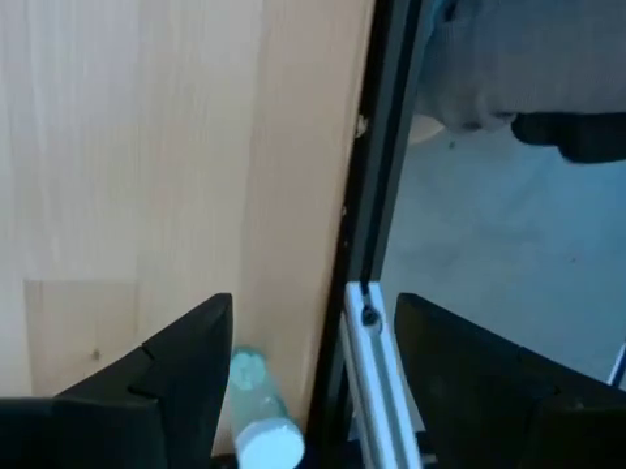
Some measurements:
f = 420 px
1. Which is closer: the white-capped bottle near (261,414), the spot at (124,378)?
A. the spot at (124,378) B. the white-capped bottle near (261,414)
A
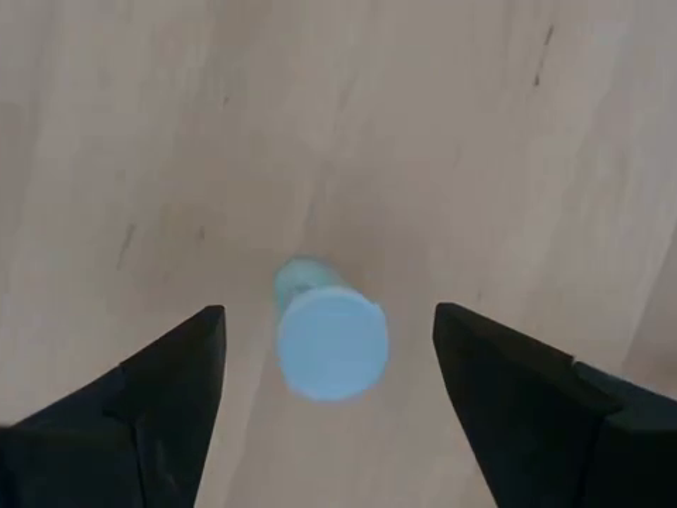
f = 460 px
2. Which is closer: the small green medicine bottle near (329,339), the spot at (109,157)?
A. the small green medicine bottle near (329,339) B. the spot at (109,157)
A
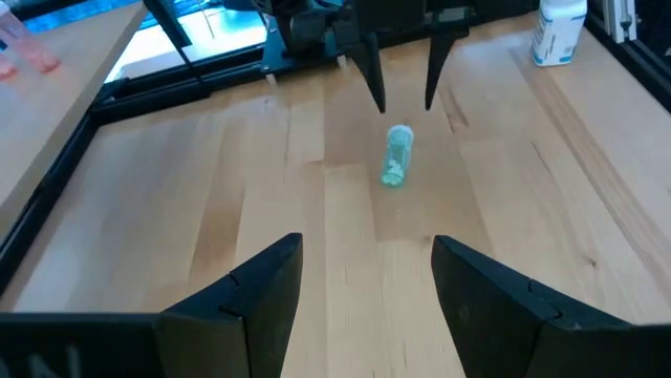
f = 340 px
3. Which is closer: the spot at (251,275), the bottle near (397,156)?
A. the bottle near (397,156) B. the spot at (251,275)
B
